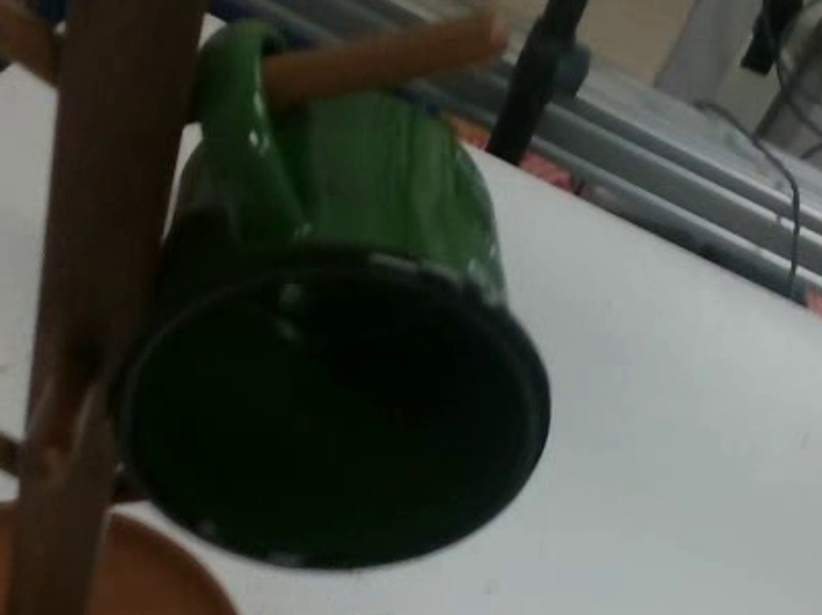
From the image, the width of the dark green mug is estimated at 8.1 cm.
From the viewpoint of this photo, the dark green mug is 31.0 cm away.
